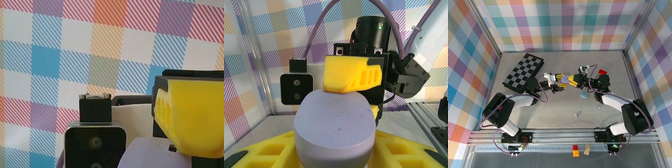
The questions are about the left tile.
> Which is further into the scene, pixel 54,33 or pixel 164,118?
Pixel 54,33
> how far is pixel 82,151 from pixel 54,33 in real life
64.5 centimetres
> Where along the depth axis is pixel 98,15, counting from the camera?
73.5 centimetres
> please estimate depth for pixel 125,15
71.7 centimetres
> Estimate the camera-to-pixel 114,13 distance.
72.3 centimetres
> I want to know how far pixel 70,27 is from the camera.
76.1 centimetres
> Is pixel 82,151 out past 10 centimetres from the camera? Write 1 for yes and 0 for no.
1
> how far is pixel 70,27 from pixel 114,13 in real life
13.1 centimetres
